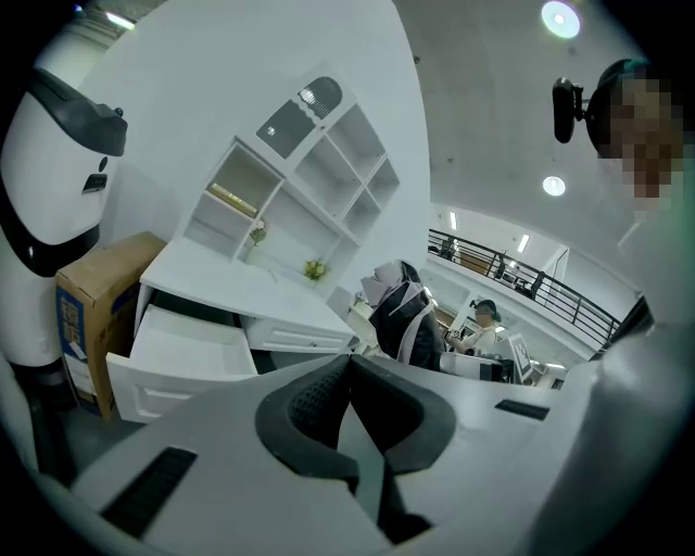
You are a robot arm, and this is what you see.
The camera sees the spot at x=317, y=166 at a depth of one hundred two centimetres.
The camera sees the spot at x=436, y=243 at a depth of five hundred centimetres.
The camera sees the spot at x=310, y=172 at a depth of one hundred one centimetres.
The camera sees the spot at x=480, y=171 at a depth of three hundred sixty-seven centimetres.
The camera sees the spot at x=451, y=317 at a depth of four hundred thirty-six centimetres.
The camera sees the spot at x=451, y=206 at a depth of four hundred eighty-seven centimetres.
